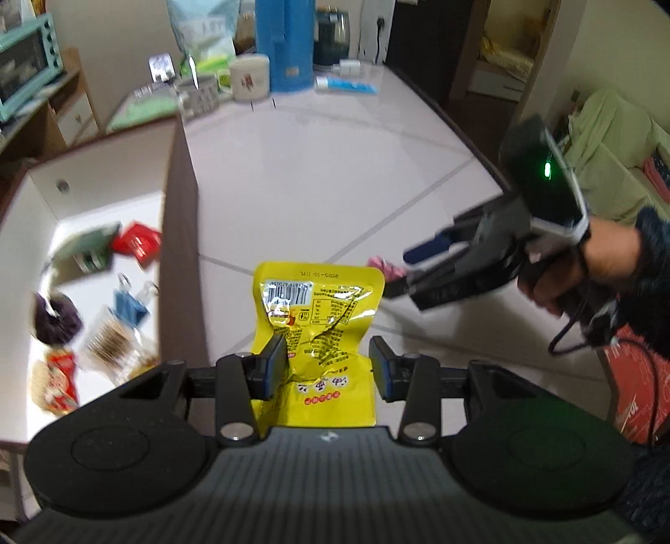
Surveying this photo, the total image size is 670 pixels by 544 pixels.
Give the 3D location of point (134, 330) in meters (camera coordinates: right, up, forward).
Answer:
(-0.192, -0.063, 0.261)

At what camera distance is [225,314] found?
11.47 inches

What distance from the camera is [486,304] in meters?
0.32

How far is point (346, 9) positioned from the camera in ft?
3.04

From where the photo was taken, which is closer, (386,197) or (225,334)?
(225,334)

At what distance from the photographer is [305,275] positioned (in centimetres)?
17.0

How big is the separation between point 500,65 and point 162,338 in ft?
11.68

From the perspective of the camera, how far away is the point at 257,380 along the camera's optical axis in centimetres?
9.7

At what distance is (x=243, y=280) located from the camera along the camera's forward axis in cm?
31.6

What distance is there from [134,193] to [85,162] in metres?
0.09

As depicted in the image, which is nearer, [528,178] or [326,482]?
[326,482]

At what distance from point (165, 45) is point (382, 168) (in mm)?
1108

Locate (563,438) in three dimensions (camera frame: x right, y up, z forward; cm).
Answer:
(5.1, -3.8, 4.5)

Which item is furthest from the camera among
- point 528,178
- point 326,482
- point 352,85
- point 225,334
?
point 352,85

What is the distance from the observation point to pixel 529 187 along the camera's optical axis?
14.3 cm

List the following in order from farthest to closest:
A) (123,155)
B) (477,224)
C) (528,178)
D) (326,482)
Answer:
(123,155), (477,224), (528,178), (326,482)

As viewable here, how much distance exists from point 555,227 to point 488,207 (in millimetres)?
112

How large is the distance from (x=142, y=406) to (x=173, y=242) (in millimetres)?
183

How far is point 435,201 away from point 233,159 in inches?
11.85

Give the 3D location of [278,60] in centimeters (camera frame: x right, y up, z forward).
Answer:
(-10.1, 41.4, 52.3)

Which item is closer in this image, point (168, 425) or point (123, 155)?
point (168, 425)

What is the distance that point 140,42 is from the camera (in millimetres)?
812

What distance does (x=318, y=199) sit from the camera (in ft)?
1.29
